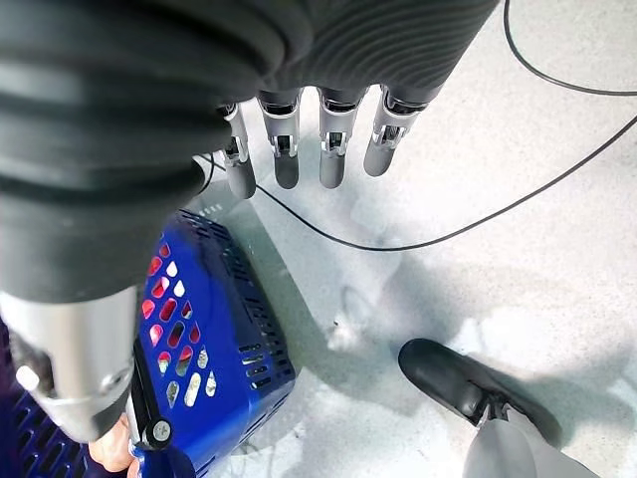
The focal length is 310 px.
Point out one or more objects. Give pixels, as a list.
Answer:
- basket (214, 340)

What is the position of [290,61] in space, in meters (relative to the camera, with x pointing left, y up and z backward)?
(0.004, 0.046, -0.074)

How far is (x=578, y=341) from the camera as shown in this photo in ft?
1.389

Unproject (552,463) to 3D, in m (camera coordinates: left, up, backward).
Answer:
(-0.170, -0.142, -0.218)

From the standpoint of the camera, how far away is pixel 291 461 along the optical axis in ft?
1.787

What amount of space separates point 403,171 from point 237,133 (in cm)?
45.9

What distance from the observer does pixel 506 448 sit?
0.772 feet

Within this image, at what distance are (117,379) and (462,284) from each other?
49.7 cm

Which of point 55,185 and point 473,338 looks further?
point 473,338

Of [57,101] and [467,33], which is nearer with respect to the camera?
[57,101]

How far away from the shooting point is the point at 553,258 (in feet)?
1.465

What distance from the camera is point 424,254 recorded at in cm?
51.0

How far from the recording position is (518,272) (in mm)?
460

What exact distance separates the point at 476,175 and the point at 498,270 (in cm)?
15.1

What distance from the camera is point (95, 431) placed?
83mm

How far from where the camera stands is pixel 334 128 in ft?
0.496

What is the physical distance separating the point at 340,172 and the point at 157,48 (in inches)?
5.99

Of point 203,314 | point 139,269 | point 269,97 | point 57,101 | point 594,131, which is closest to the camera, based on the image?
point 57,101
